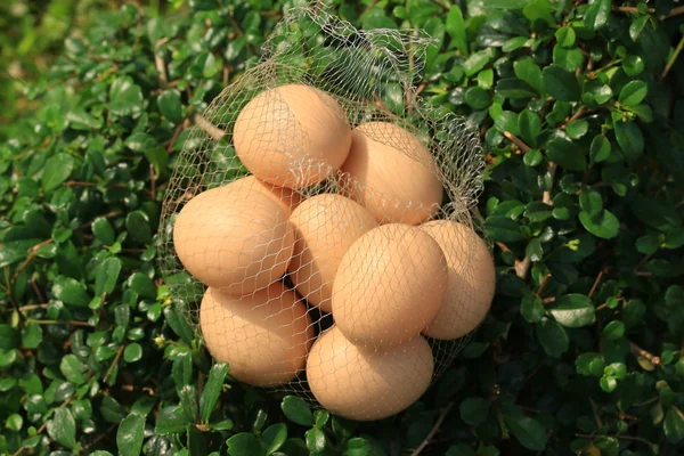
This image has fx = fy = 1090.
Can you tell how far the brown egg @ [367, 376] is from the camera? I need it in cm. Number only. 48.2
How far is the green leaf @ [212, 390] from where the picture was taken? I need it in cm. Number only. 49.0
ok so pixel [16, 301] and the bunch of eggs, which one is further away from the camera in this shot pixel [16, 301]
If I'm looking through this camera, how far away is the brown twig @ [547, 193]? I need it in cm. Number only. 56.7
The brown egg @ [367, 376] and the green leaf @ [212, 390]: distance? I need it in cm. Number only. 7.0
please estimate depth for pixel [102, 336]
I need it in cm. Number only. 55.3
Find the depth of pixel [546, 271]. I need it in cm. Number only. 54.9
